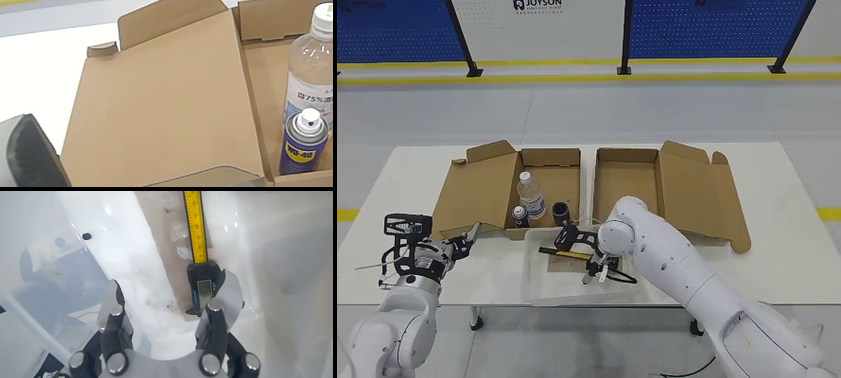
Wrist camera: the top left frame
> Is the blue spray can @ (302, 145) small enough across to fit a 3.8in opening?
Yes.
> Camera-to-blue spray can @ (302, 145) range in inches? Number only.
12.7
